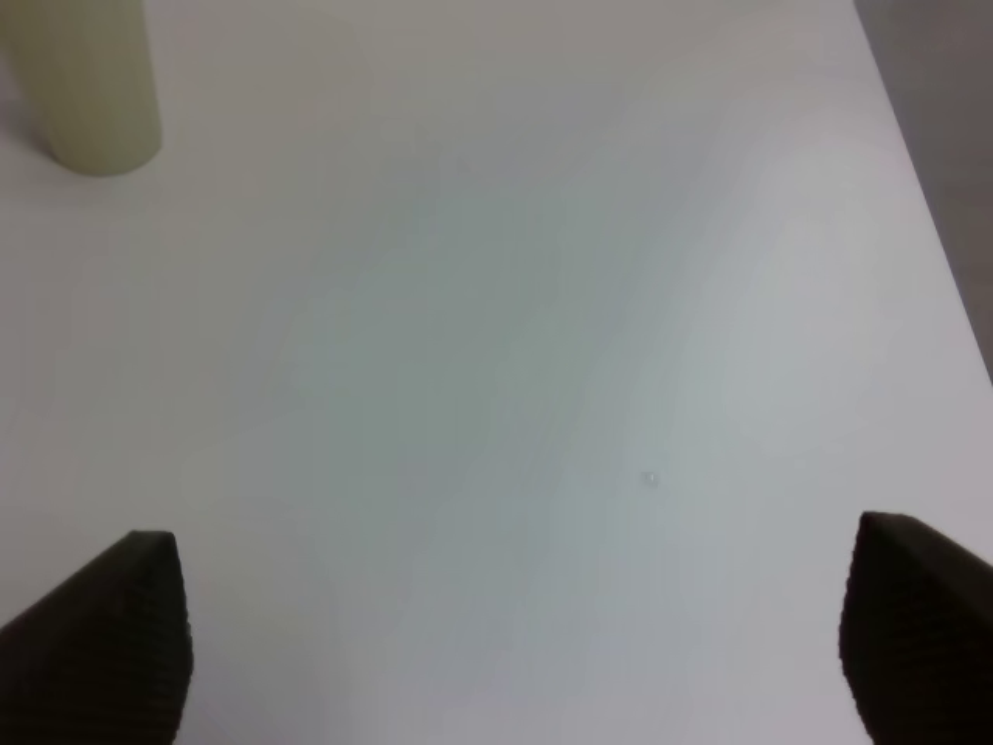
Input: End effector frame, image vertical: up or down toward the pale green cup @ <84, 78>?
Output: Needs to go up.
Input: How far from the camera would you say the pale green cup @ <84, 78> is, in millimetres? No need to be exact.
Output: Maybe 411mm.
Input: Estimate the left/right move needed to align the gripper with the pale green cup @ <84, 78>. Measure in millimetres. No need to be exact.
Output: My estimate is 181mm to the left.
